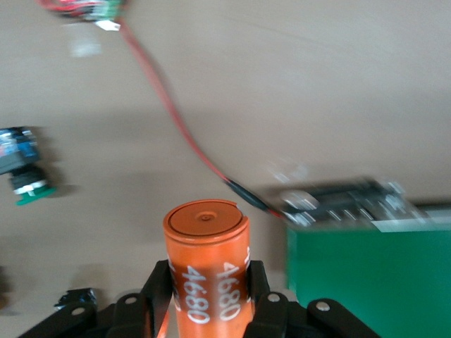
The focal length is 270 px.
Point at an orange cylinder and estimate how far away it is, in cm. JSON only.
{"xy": [208, 271], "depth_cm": 12.9}
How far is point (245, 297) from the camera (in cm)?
14.4
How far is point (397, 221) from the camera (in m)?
0.252
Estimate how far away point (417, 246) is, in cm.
25.2
